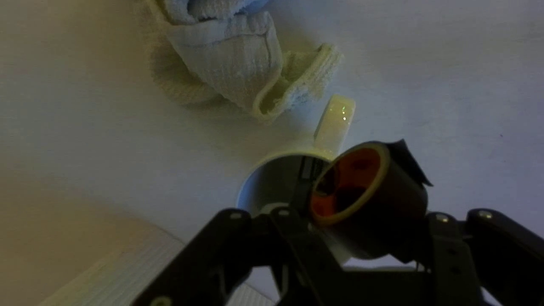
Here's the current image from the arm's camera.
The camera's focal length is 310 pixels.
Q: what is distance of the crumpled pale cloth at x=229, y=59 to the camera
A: 21.9 cm.
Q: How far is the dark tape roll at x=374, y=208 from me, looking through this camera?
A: 12.5 cm.
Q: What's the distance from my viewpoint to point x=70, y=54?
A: 30.3 cm.
